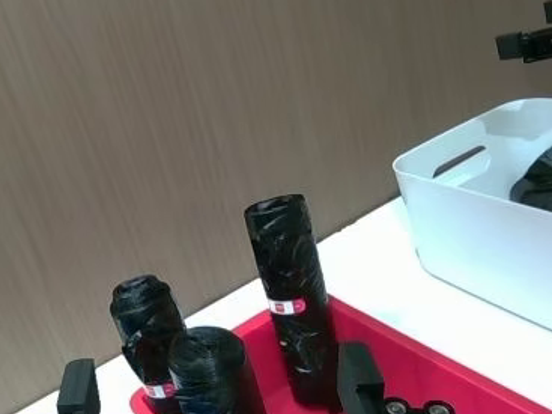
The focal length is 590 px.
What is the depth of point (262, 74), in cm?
62.5
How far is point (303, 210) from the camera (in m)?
0.433
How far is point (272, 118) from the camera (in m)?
0.641
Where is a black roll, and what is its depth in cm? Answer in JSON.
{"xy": [279, 222], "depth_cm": 42.0}
